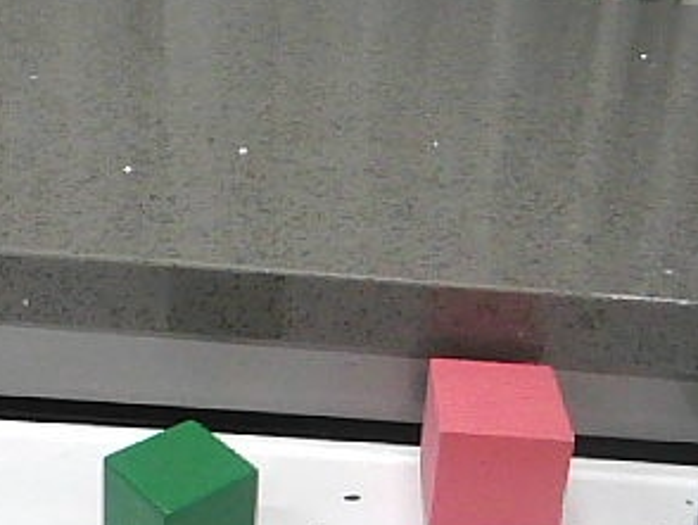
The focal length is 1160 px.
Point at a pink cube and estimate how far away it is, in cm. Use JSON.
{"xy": [497, 438], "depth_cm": 50.8}
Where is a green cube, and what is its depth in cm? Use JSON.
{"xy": [179, 492], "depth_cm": 47.4}
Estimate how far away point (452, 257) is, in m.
0.590
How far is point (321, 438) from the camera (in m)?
0.602
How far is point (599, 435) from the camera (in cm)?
59.8
